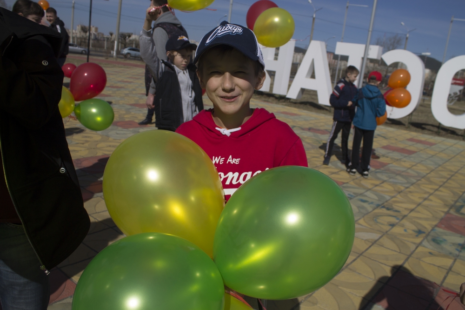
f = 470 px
Q1. So how far away from us is the yellow balloon near x=163, y=187 in this picture?
(a) 101.5 centimetres
(b) 207.3 centimetres
(c) 49.7 centimetres
A1. a

Q2. So how far away from us is the person holding balloon near x=233, y=112 in this picture?
(a) 59.4 centimetres
(b) 28.7 centimetres
(c) 254.0 centimetres
(d) 122.8 centimetres
A2. d

Q3. So how far away from us is the green balloon near x=150, y=277 in this picture?
(a) 129.7 centimetres
(b) 84.5 centimetres
(c) 198.9 centimetres
A3. b

Q4. how wide would u say the yellow balloon near x=163, y=187 is
(a) 54.7 centimetres
(b) 27.5 centimetres
A4. b

